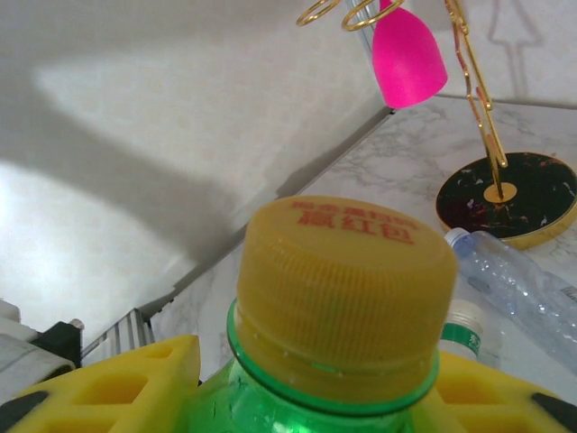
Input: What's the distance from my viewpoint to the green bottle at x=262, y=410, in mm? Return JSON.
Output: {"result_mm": 61}
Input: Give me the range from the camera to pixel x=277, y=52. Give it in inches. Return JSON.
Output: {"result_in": 25.8}
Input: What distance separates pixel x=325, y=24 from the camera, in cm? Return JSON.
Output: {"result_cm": 67.6}
